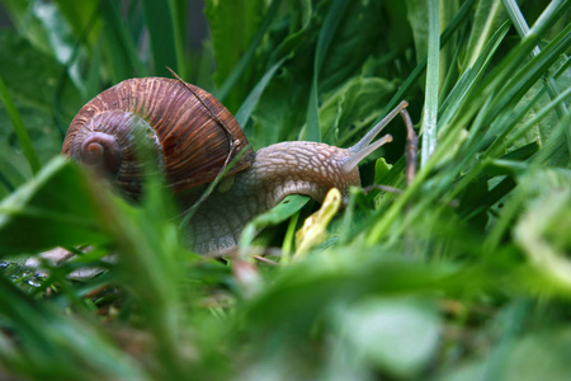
Of point 539,305 and the brown striped shell at pixel 159,131, the more remote from the camera is the brown striped shell at pixel 159,131.
The distance of point 395,10 from the brown striped shell at pixel 159,131 is about 66 millimetres.
From the lens, point 395,10 is about 191 millimetres away.
From the lens, point 322,29 is about 188 millimetres away.
From where the picture was taken, point 364,42 is about 199 millimetres away.
